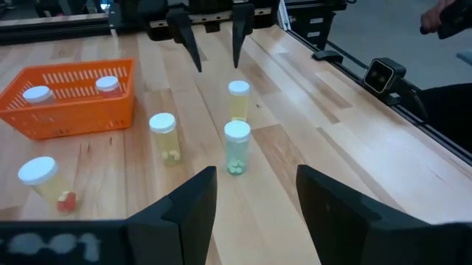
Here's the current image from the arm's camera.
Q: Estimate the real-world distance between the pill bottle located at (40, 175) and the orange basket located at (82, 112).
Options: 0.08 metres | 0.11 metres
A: 0.11 metres
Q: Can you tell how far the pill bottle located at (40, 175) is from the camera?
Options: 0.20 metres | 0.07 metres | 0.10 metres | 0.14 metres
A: 0.20 metres
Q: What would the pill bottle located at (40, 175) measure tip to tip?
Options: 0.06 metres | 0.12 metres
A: 0.06 metres
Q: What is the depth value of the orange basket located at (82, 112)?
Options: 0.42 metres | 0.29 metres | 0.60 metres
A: 0.29 metres
